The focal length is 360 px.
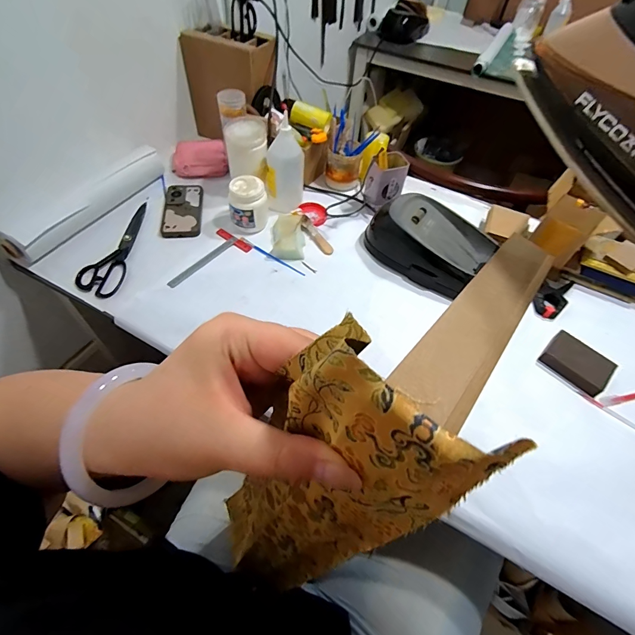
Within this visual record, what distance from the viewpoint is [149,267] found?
27.00 inches

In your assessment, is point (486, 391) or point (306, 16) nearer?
point (486, 391)

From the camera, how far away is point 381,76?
1.847 meters

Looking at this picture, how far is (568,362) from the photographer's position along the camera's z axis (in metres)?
0.590

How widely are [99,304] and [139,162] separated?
0.362 meters

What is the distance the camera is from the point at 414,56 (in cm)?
153.6

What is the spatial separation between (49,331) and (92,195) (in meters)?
0.315

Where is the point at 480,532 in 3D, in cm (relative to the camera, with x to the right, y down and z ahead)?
(21.2, 28.0, 46.7)

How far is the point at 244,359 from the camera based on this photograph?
0.168 meters

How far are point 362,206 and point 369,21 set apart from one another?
131.3 cm

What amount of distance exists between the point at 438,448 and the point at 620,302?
2.679 ft

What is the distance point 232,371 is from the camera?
0.170 metres

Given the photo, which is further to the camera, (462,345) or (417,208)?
(417,208)

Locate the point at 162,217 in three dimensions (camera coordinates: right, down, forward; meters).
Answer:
(-0.326, -0.209, 0.755)

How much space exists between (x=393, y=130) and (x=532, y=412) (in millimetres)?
1631

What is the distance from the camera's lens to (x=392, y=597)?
0.527 metres

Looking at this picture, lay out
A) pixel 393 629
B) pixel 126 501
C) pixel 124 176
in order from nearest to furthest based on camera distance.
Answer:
1. pixel 126 501
2. pixel 393 629
3. pixel 124 176

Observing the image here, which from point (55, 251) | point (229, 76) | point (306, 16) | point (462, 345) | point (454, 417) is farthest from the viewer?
point (306, 16)

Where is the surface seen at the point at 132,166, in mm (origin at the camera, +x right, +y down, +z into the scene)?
(-404, -331, 785)

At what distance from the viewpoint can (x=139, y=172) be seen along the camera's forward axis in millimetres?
805

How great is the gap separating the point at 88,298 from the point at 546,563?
2.610 ft

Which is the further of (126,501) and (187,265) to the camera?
(187,265)

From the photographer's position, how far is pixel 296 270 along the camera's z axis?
27.54 inches
